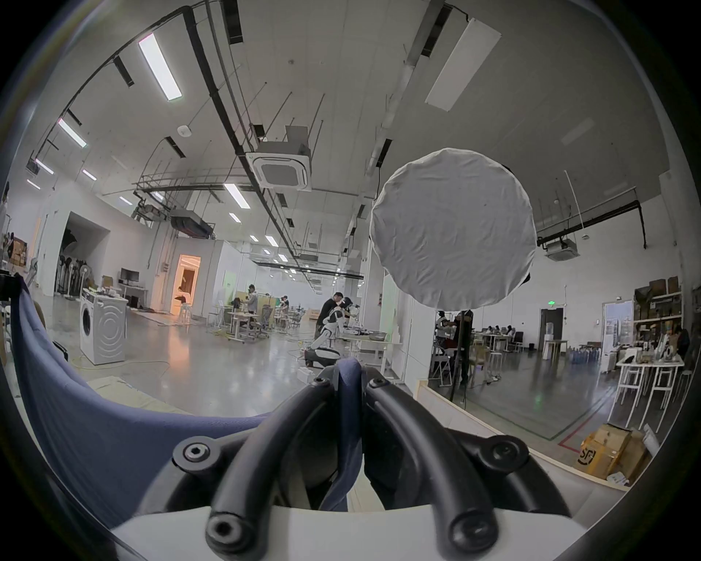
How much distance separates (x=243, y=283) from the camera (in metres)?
6.650

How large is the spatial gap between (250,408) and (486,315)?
24.465 feet

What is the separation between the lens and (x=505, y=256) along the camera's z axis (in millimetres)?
754

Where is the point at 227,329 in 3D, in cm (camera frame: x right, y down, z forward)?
(-372.7, 149.0, 545.4)

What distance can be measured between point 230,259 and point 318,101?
5878 millimetres

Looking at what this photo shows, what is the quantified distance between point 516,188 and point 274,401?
281.4 centimetres

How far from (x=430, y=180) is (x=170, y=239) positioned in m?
8.335

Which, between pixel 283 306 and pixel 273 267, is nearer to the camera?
pixel 283 306

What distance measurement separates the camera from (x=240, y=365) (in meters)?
3.076

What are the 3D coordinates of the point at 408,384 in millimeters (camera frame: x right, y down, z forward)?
(913, 1662, 2968)

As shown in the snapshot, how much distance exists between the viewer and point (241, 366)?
308.3cm

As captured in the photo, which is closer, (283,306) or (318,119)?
(318,119)

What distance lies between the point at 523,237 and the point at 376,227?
28.13 inches

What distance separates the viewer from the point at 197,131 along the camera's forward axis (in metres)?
3.526

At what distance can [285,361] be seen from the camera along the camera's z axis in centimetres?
388.6

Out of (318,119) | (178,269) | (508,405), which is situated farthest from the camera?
(178,269)

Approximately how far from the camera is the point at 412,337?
3.184m

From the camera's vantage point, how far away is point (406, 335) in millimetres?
3471

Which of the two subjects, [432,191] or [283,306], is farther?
[283,306]

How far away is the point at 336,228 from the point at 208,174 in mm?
5217

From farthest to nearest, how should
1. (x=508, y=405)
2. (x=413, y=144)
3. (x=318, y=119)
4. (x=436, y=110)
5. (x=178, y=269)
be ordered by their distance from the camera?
(x=178, y=269) > (x=413, y=144) > (x=318, y=119) > (x=436, y=110) > (x=508, y=405)

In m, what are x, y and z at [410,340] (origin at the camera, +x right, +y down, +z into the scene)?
(0.986, 0.994, 3.240)

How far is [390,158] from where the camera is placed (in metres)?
4.692
